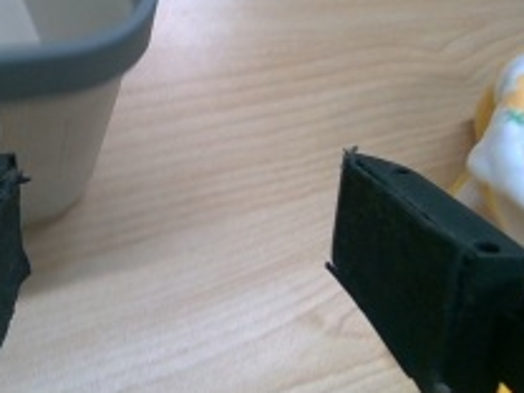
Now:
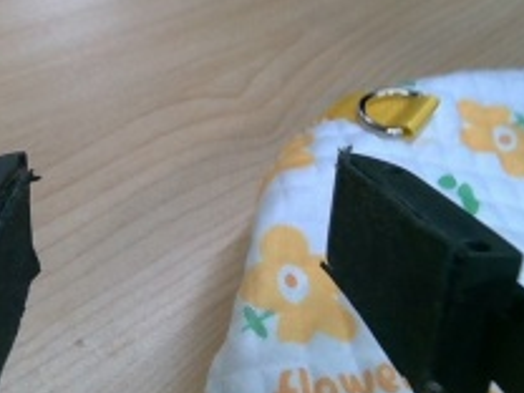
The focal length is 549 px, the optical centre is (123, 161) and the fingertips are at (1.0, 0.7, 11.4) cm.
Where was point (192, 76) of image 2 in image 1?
[398, 33]
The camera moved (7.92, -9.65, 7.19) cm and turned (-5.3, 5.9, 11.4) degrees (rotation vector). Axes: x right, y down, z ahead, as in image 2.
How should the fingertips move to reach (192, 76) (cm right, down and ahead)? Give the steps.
Match in image 1: (398, 33)
Lens distortion: small
Corrected for the turn = (398, 33) rotated by (5.3, -5.9, -11.4) degrees = (303, -61)
Disparity in y = -61 − 76 = -137 px
Pixels from centre = -61 − 161 = -222 px
Depth = (focal length × move down − pixels from centre × move ahead) ÷ disparity = (549 × (-9.65) − (-222) × 7.19) ÷ (-137) = (-5297.85 − (-1596.18)) ÷ (-137) = -3701.67 ÷ (-137) = 27.0 cm
Right of the camera = (x − centre x) × depth ÷ focal length = (192 − 123) × 27.0 ÷ 549 = 3.4 cm
Down from the camera = (y − centre y) × depth ÷ focal length = (76 − 161) × 27.0 ÷ 549 = -4.2 cm
From the fingertips = (right, down, depth) − fingertips = (3.4, -4.2, 27.0) − (1.0, 0.7, 11.4) = (2.4, -4.9, 15.6) cm
Between the fingers? no
